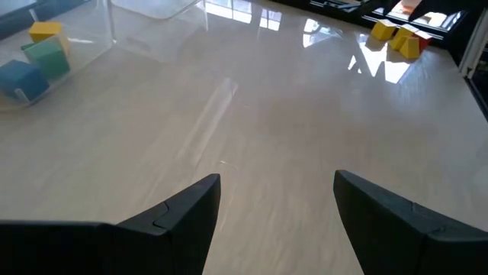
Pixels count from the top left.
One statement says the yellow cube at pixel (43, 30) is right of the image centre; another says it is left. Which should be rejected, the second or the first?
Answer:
The first.
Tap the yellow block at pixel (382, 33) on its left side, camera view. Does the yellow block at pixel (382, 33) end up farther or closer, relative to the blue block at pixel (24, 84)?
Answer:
Farther.
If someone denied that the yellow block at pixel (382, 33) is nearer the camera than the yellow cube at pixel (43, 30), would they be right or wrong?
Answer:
Right.
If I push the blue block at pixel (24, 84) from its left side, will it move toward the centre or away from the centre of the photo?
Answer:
Toward the centre.
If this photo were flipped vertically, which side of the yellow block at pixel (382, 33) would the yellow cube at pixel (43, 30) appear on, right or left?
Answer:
Left.
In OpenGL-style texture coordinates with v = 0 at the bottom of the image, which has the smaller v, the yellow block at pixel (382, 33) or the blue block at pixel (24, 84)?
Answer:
The blue block.
